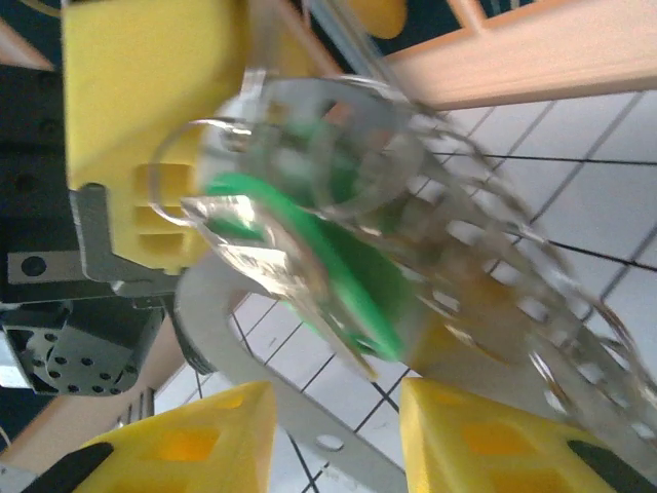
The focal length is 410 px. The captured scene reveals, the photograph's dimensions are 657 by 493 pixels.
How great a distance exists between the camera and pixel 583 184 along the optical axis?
379 mm

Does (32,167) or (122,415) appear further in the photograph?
(122,415)

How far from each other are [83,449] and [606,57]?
0.56 meters

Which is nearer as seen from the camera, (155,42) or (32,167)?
(155,42)

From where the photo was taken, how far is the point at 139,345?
0.22 m

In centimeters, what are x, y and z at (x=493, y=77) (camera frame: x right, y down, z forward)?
(23.7, -24.8, 57.7)

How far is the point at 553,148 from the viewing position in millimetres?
440

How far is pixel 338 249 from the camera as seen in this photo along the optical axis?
0.232 feet

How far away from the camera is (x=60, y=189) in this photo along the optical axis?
0.394ft

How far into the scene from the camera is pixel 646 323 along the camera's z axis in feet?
0.87

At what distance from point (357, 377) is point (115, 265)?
0.35 m

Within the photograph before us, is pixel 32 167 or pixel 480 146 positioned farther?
pixel 480 146

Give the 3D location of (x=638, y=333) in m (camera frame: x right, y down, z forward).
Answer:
(0.205, 0.055, 0.266)

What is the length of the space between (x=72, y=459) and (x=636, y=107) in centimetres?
51.2

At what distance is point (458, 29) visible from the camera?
1.826 feet

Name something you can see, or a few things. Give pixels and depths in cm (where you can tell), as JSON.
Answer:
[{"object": "green key", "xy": [329, 268], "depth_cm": 7.2}, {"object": "small silver keys", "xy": [244, 242]}, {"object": "grey curved strip", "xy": [231, 339]}]

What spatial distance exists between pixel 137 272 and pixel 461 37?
602mm

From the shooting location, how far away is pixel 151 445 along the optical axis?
66 millimetres
